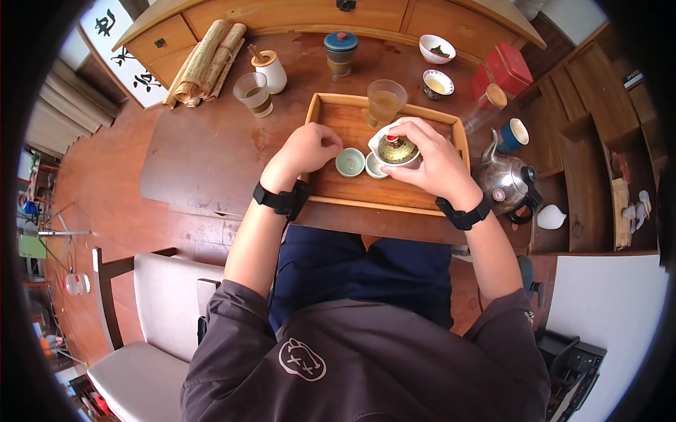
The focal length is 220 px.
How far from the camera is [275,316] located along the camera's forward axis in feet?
1.550

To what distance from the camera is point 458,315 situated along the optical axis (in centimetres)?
104.2

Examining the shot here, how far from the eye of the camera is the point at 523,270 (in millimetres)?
900

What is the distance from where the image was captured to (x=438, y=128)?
0.465 m

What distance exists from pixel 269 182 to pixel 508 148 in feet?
1.923

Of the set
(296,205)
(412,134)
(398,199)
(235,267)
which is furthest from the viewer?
(398,199)

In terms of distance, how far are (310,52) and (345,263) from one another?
1.933 ft

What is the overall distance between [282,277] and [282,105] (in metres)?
0.421

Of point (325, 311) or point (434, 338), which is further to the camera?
point (325, 311)

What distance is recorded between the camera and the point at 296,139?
314 millimetres

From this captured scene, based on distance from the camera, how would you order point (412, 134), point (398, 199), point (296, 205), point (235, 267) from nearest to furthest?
1. point (412, 134)
2. point (235, 267)
3. point (296, 205)
4. point (398, 199)

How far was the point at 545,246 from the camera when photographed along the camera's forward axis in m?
1.164

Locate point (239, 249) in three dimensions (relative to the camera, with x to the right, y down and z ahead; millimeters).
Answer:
(-164, 49, 306)

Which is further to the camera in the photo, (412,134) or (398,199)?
(398,199)

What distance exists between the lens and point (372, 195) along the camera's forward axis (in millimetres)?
436

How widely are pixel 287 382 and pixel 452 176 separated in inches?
13.79

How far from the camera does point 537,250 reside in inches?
47.65

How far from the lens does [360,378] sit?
8.52 inches

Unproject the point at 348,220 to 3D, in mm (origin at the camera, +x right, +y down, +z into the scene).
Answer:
(7, 6, 445)

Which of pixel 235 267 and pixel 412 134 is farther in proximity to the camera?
pixel 235 267

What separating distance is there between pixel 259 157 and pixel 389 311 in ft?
1.384

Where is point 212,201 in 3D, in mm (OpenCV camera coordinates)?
(-301, -37, 424)

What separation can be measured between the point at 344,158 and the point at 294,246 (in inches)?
9.79
